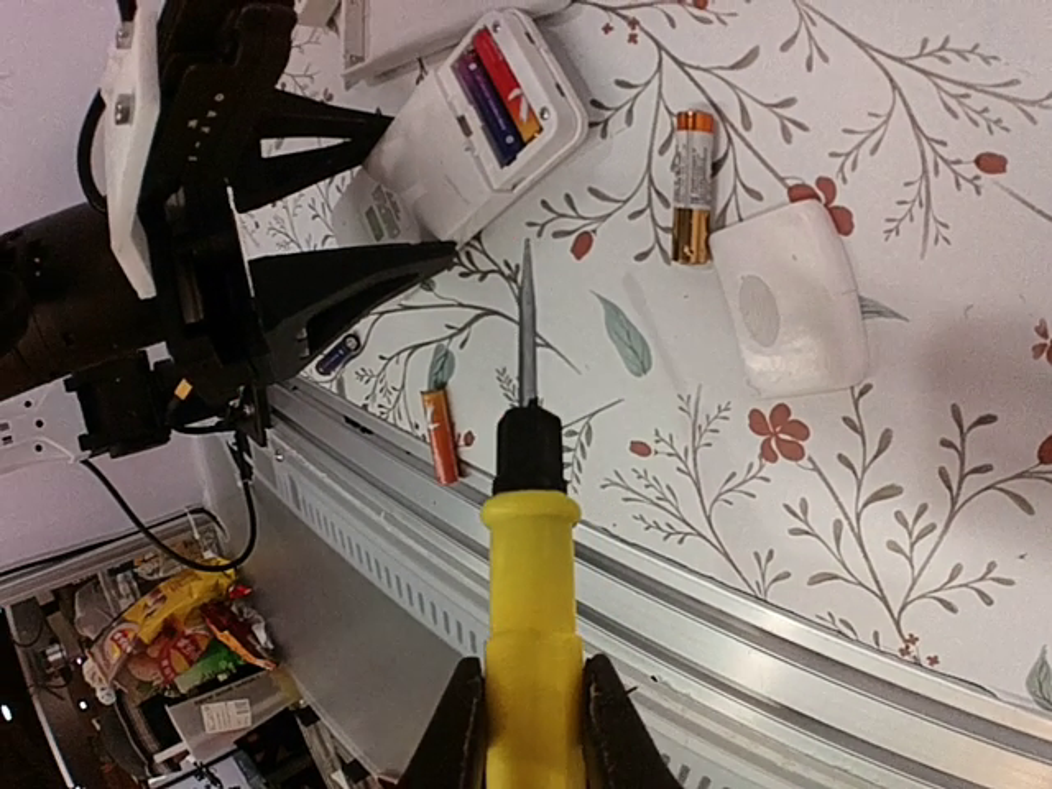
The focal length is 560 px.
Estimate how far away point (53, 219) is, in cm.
13.1
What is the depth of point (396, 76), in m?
0.22
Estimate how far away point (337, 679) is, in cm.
49.1
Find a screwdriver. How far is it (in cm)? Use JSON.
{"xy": [535, 650], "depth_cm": 8.4}
